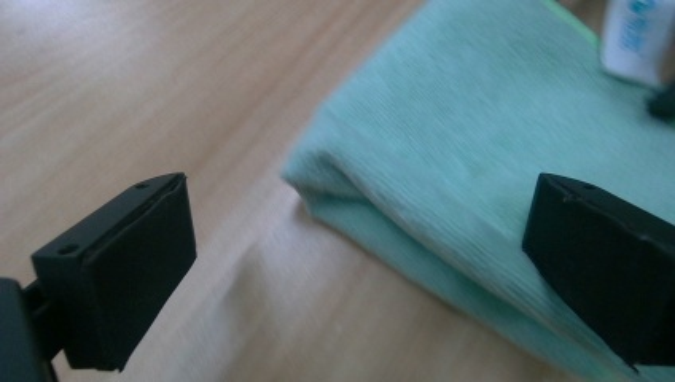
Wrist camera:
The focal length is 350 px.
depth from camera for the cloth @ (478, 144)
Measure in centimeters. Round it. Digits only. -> 11
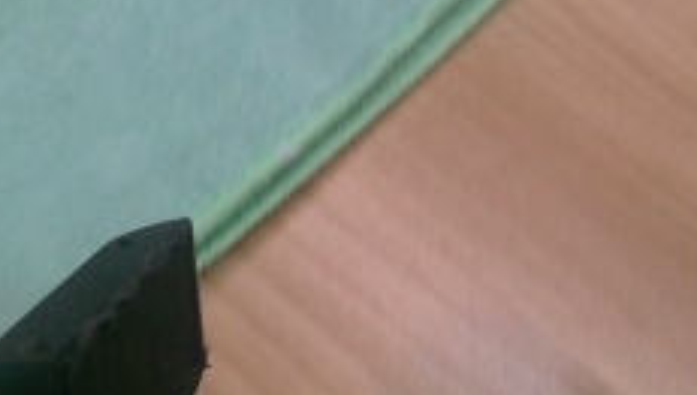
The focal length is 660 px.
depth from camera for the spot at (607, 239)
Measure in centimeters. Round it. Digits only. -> 15
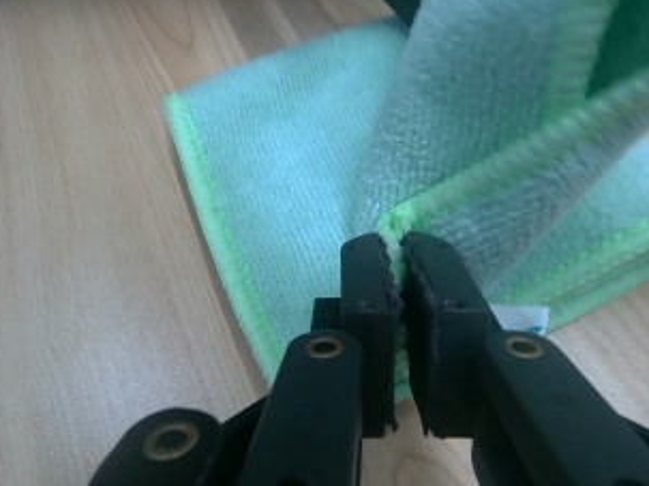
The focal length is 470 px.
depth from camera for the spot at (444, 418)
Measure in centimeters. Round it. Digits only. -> 7
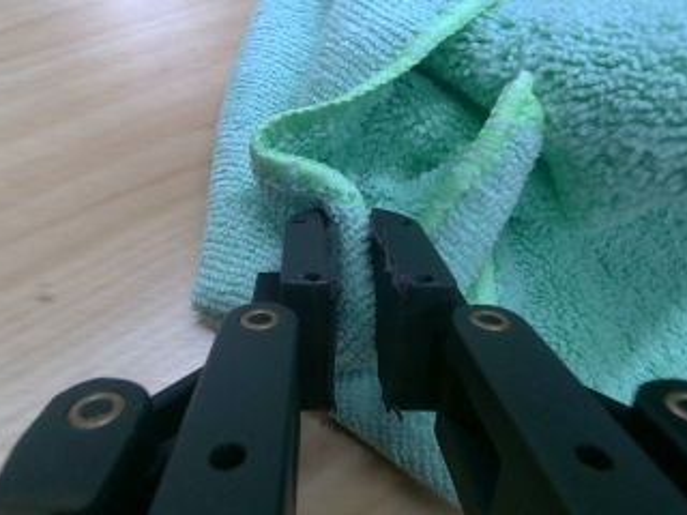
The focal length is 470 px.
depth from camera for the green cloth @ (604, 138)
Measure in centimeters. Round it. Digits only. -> 10
